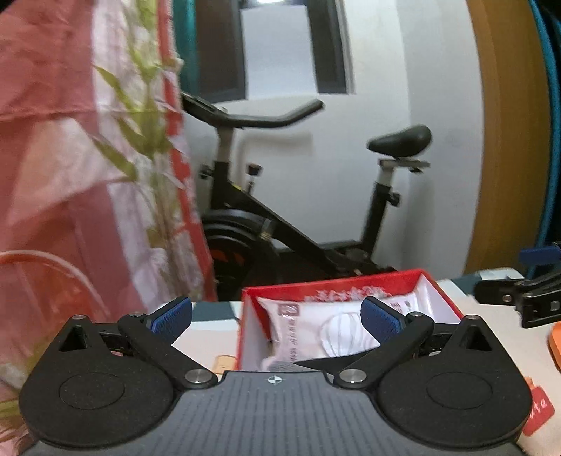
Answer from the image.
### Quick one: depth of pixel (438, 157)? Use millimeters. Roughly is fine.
823 millimeters

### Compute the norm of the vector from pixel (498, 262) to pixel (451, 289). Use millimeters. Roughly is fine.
314 millimeters

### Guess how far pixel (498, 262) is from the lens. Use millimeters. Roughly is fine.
609 millimeters

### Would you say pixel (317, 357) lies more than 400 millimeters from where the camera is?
nope

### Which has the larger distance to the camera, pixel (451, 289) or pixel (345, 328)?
pixel (451, 289)

